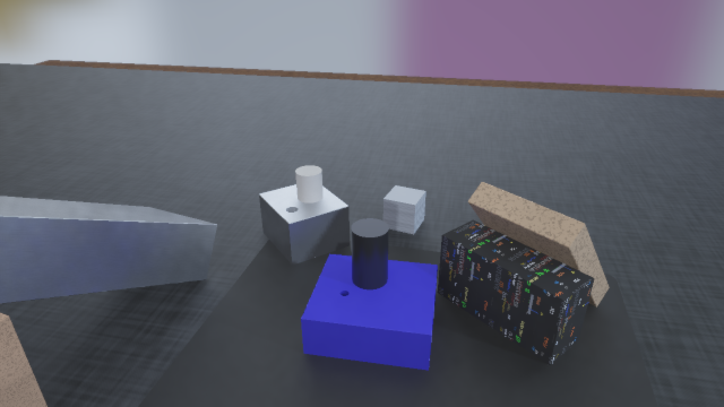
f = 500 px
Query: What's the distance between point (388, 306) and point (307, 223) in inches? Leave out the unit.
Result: 5
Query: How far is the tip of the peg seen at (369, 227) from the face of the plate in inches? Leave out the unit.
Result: 2
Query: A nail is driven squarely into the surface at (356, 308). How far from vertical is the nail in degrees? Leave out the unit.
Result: 0
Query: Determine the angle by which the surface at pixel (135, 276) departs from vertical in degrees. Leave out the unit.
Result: 0
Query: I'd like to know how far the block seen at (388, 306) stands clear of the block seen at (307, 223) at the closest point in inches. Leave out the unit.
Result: 2
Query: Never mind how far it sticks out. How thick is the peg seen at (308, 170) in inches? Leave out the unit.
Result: 1
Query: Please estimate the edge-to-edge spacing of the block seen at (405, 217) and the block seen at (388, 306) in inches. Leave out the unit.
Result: 4
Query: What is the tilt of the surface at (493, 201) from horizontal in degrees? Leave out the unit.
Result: 39
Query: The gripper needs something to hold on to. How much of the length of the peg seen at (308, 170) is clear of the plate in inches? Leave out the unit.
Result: 1
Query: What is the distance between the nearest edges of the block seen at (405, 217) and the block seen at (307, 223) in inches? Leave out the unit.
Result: 2
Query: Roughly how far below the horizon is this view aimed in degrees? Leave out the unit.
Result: 28
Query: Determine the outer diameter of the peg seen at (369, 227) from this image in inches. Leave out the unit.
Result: 1
